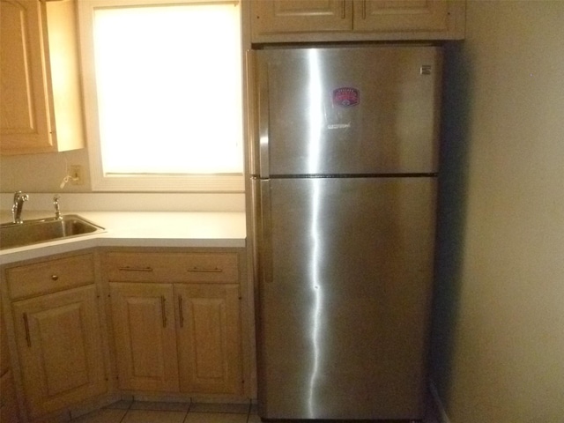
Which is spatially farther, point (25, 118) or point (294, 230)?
point (25, 118)

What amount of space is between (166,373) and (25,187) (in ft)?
4.41

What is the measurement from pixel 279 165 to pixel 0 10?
1436mm

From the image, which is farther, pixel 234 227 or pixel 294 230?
pixel 234 227

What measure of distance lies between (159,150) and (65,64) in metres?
0.61

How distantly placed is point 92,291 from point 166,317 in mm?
342

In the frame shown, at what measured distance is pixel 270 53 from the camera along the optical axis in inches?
66.2

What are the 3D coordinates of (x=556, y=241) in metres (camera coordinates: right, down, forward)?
(0.68, 0.08, 1.17)

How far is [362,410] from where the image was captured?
6.56 feet

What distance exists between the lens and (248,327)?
81.4 inches

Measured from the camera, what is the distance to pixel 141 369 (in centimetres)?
214

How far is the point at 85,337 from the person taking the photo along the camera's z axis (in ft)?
6.75

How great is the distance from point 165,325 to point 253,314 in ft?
1.30

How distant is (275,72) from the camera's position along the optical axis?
170cm

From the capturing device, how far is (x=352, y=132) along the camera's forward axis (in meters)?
1.73

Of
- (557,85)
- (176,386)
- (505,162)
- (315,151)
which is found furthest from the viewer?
(176,386)

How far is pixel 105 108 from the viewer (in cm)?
253

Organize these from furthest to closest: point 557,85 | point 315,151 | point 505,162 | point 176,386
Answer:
point 176,386 > point 315,151 > point 505,162 > point 557,85

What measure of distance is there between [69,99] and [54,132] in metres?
0.23

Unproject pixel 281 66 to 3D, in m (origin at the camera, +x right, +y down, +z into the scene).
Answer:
(0.00, -0.52, 1.69)

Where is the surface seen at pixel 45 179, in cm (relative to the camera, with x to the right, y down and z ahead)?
(-131, -18, 261)

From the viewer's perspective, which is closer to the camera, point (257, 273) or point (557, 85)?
point (557, 85)

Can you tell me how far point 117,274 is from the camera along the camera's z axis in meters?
2.05
